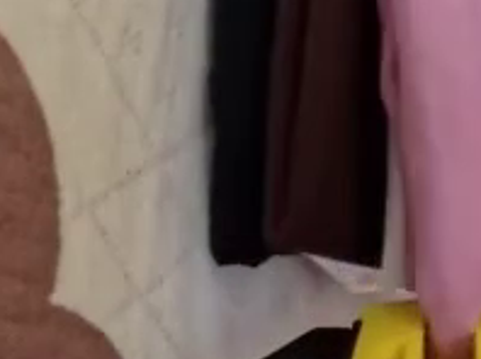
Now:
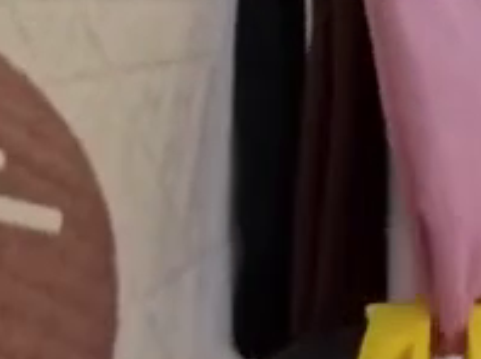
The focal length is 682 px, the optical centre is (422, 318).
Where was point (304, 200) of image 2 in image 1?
[275, 81]
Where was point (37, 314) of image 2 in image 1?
out of view
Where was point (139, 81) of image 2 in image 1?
out of view
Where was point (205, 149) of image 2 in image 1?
[171, 26]
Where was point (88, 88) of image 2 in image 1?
out of view
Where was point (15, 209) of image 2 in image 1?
out of view
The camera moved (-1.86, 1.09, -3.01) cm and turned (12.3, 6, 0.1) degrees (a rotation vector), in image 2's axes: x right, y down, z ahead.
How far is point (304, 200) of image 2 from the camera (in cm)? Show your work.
Match in image 1: (275, 81)
Lens distortion: too large to triangulate
Estimated depth ~ 18.9 cm
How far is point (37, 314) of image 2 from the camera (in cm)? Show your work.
Match in image 1: out of view, so can't triangulate
Estimated depth ~ 13.9 cm
